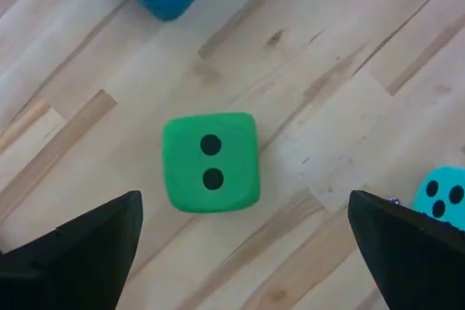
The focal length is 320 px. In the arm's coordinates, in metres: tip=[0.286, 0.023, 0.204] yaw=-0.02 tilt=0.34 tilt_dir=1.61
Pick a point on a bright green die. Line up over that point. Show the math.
Bright green die: pixel (210, 162)
Where the gripper would land: (237, 169)
Error right in the picture ≈ -0.021 m
Error up in the picture ≈ 0.006 m
Picture right, in the arm's axes = (cos(yaw), sin(yaw)) = (cos(-0.02), sin(-0.02)) = (1.000, -0.020)
Picture up, in the arm's axes = (-sin(yaw), cos(yaw)) = (0.020, 1.000)
Move = error right * picture right + error up * picture up = -0.021 * (1.000, -0.020) + 0.006 * (0.020, 1.000) = (-0.021, 0.006) m
New position = tip + move = (0.286, 0.023) + (-0.021, 0.006) = (0.265, 0.029) m
Length of the move = sqrt((-0.021)^2 + 0.006^2) = 0.022 m
Already lined up (within 0.02 m)? 0.022 >= 0.02, so no
